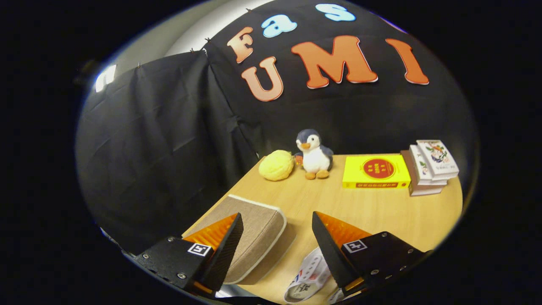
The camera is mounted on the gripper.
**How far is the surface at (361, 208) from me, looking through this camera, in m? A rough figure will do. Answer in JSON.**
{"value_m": 0.36}

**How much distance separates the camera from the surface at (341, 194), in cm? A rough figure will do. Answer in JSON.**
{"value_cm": 46}

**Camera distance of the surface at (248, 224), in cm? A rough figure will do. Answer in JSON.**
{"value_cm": 27}

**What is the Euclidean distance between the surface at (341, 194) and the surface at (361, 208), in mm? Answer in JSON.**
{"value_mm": 106}

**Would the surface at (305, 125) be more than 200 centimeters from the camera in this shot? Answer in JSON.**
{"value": false}

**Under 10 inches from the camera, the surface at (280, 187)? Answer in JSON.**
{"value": false}

